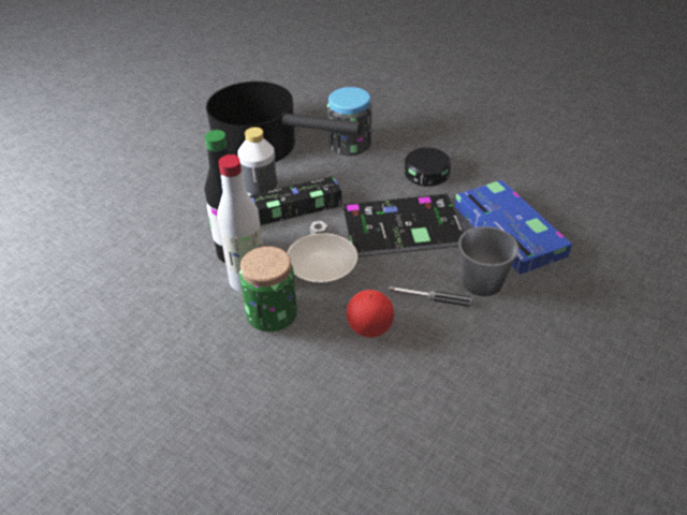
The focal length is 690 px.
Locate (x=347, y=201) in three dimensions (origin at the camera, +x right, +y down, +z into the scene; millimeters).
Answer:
(7, -103, 1256)

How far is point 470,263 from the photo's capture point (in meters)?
1.028

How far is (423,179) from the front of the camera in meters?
1.269

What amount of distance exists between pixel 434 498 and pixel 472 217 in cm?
51.8

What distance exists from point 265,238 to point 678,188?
2.446 feet

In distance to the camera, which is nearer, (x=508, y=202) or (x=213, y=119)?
(x=508, y=202)

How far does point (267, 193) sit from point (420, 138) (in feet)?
1.195

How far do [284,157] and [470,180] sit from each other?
1.189 feet

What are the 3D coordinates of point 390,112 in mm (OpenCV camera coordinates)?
(99, -310, 1477)

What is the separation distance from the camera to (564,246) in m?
1.115

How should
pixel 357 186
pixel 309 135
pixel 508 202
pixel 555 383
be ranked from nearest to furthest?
1. pixel 555 383
2. pixel 508 202
3. pixel 357 186
4. pixel 309 135

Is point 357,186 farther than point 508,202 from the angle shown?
Yes

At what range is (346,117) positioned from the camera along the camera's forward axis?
1.296 metres

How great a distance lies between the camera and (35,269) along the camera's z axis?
3.732 ft

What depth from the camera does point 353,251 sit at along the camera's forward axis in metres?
1.118

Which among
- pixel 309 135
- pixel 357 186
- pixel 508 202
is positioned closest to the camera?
pixel 508 202

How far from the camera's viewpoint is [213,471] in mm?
862

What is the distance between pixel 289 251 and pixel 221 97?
44.1cm

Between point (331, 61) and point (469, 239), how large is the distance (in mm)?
755

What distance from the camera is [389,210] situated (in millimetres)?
1216

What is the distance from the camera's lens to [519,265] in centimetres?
110.4

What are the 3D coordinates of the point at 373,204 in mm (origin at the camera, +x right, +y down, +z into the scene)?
(52, -95, 1230)
